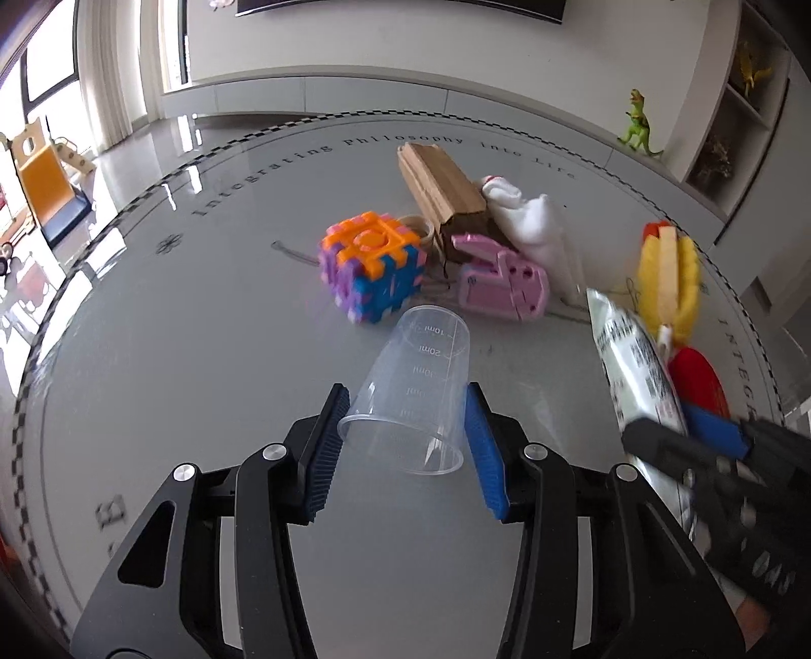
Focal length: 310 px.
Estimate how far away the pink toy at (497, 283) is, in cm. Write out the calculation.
Actual size ≈ 3.6 cm
Endpoints: (492, 316), (505, 246)
Apparent size = √((505 - 492)² + (316 - 246)²) = 71 px
Depth = focal length × actual size / apparent size = 310 × 3.6 / 71 = 15.7 cm
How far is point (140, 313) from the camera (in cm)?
14.6
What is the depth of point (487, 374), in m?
0.15
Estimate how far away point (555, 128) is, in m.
0.86
